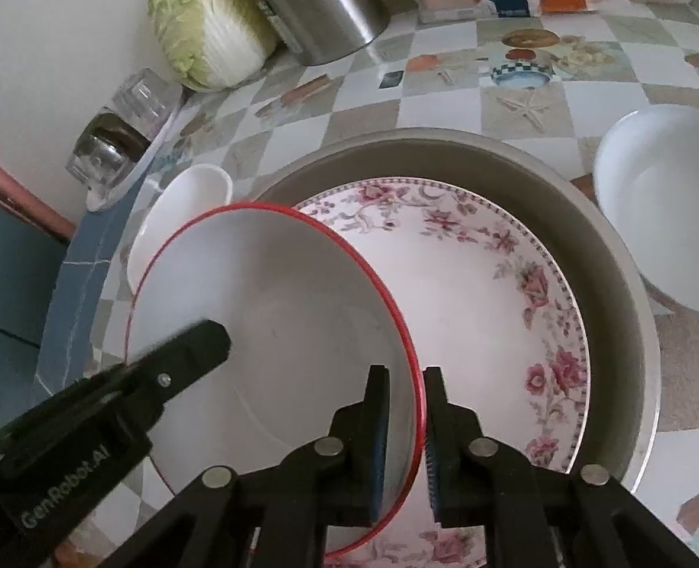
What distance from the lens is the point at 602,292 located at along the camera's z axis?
113 millimetres

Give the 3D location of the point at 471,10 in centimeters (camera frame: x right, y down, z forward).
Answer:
(11.2, -27.8, 27.6)

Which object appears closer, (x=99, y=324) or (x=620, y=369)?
(x=620, y=369)

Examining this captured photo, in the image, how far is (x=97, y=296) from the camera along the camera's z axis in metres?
0.410

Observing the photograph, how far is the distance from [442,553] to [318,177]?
188 mm

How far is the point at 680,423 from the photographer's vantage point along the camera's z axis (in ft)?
0.367

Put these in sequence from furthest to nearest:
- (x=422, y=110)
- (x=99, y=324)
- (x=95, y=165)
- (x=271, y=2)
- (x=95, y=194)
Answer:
(x=95, y=194)
(x=95, y=165)
(x=99, y=324)
(x=271, y=2)
(x=422, y=110)

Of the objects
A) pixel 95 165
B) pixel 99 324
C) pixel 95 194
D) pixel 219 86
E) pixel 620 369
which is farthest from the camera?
pixel 95 194

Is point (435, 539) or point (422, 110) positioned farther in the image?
point (422, 110)

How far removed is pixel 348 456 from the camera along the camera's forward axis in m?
0.079

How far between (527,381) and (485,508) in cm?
8.4

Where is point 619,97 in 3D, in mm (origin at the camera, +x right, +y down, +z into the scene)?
(193, -140, 186)

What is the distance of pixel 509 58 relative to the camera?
24.4 centimetres

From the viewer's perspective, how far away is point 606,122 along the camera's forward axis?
185mm

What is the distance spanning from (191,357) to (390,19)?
42.3 centimetres

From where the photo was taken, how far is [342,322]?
0.146 metres

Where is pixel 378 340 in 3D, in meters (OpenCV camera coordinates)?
(0.011, 0.021, 0.135)

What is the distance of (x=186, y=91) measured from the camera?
0.529m

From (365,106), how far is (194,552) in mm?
321

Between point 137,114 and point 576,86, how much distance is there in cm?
63.7

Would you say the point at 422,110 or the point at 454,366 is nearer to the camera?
the point at 454,366

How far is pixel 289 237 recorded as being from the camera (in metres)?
0.124

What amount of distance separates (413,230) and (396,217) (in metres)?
0.011
